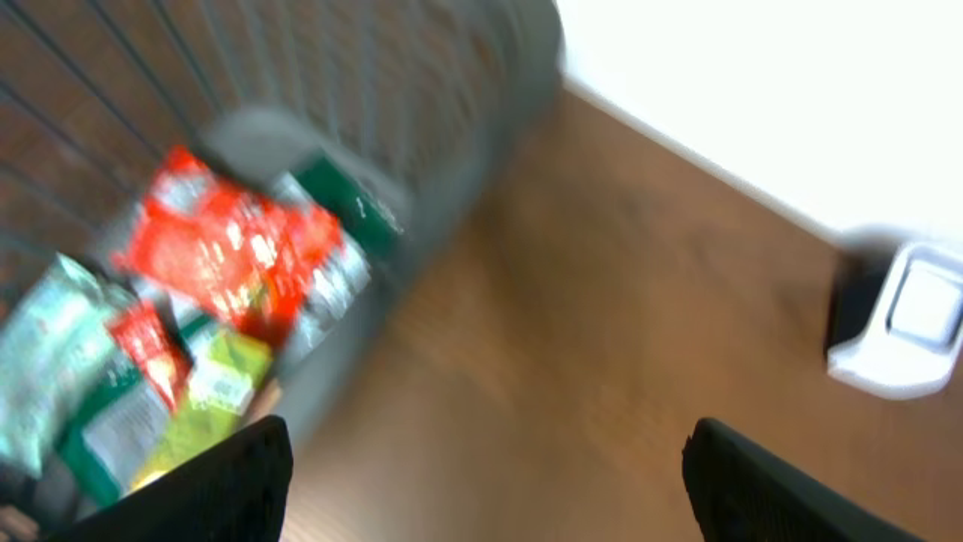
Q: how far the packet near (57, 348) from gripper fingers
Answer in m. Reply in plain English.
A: Estimated at 0.401 m.
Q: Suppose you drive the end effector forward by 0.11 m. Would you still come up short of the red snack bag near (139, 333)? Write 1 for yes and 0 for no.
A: 1
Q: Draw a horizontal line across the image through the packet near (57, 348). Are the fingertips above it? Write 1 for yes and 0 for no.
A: 0.
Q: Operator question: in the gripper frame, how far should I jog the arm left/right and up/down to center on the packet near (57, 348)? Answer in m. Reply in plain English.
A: Aligning the claw with the packet near (57, 348) in the gripper's frame takes 0.309 m left and 0.132 m down.
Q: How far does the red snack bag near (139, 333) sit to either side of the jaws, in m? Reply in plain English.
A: For the red snack bag near (139, 333): 0.258 m left.
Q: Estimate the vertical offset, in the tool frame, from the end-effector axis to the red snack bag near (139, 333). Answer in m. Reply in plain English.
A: The up/down offset of the red snack bag near (139, 333) from the tool axis, in the end effector's frame, is 0.129 m down.
